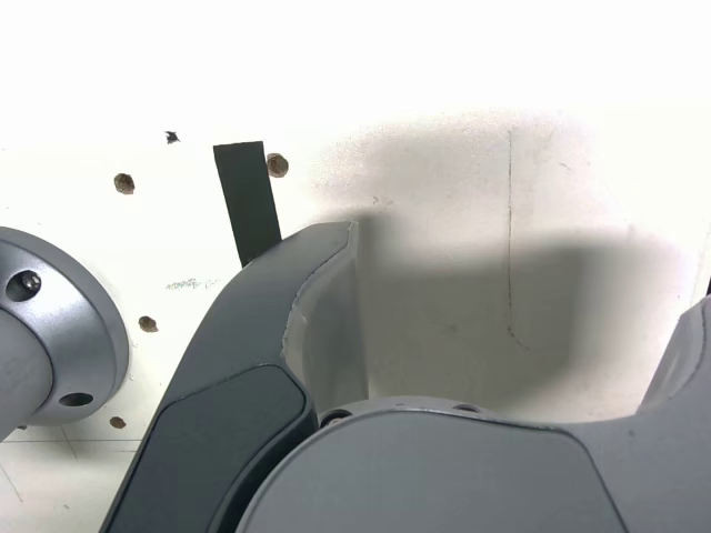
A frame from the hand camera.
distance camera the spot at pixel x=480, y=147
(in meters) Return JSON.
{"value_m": 0.160}
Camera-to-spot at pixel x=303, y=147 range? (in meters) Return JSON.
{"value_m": 0.165}
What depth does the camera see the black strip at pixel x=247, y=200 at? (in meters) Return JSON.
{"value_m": 0.175}
